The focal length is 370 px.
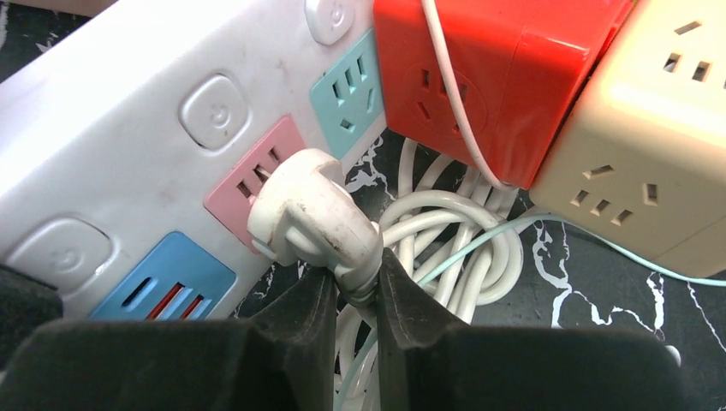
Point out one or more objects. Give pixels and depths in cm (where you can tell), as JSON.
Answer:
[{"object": "red cube", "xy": [496, 77], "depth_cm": 11.3}, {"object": "thin green wire", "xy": [464, 251]}, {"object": "looped white cord", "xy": [428, 221]}, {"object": "pink socket", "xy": [252, 175]}, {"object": "cream cube", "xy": [651, 128], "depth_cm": 9.8}, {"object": "white plug", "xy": [312, 215], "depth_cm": 9.5}]

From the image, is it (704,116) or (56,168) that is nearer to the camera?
(56,168)

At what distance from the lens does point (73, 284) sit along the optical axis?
82 millimetres

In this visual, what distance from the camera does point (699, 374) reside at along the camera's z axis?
189 mm

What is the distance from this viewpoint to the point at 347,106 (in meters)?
0.129

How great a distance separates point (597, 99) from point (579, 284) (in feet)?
0.432

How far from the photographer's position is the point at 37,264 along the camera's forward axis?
7.5 cm

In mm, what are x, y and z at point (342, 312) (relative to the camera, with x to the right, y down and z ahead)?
(-11, 53, 188)

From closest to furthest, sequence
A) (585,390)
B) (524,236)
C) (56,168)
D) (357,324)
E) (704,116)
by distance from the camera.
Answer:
(585,390) → (56,168) → (704,116) → (357,324) → (524,236)

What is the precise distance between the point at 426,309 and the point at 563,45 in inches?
3.08

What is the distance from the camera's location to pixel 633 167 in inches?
4.18

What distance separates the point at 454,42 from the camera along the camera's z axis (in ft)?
0.370

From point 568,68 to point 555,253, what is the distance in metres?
0.131

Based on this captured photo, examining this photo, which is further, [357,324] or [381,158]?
[381,158]

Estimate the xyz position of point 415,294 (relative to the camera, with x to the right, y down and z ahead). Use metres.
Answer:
(0.013, 0.022, 0.095)

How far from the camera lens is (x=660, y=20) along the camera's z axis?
0.345 feet

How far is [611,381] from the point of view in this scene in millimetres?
31

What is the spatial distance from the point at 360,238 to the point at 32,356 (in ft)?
0.239
